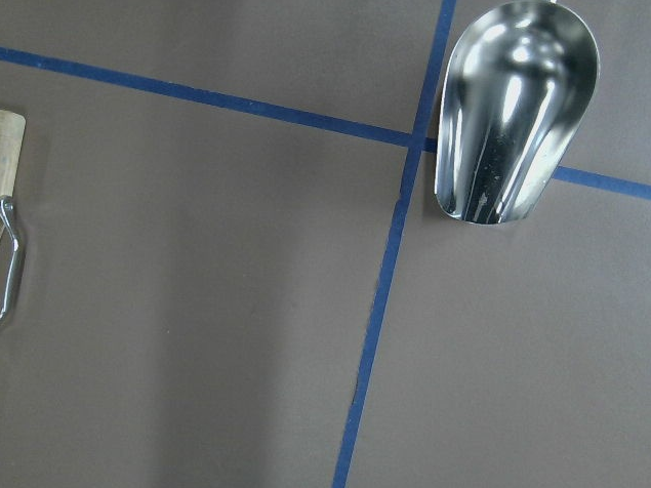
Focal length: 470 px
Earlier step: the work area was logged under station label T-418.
Looking at this photo, what's the depth of the surface at (11, 237), in centimetres? Number only. 35.6
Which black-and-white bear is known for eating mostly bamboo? The giant panda
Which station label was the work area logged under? T-418
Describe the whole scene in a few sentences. A plain grey-brown surface is marked with blue lines that cross each other. A shiny metal scoop lies near the upper right, over one of the lines. At the left edge, part of an object with a pale wooden-looking piece and a bent metal piece is in view.
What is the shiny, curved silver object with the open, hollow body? A metal scoop
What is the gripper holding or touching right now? Nothing that can be seen; no gripper is in view
Please give distance of the metal scoop @ (516, 111) from the surface at (453, 175). In centimetres, please. Number only. 5.8
